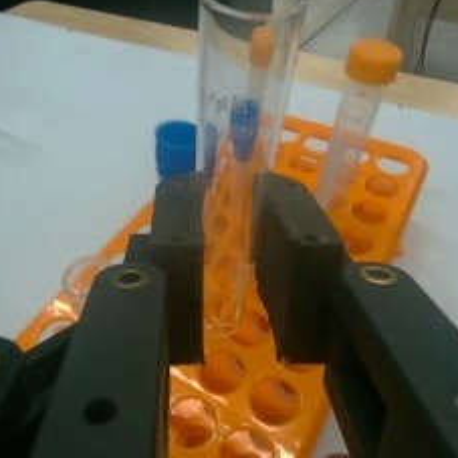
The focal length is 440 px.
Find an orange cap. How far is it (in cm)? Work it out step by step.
Location: (376, 59)
Edges: (349, 53), (397, 70)
Apparent span = √((397 - 349)² + (70 - 53)²) = 51 px
Actual span ≈ 2.0 cm
Distance = focal length × actual span / apparent span = 440 × 2.0 / 51 = 17.3 cm
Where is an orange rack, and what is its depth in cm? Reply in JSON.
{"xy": [247, 400], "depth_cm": 16.2}
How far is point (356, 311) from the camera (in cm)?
6.7
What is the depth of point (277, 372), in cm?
16.9
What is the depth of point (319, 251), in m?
0.075
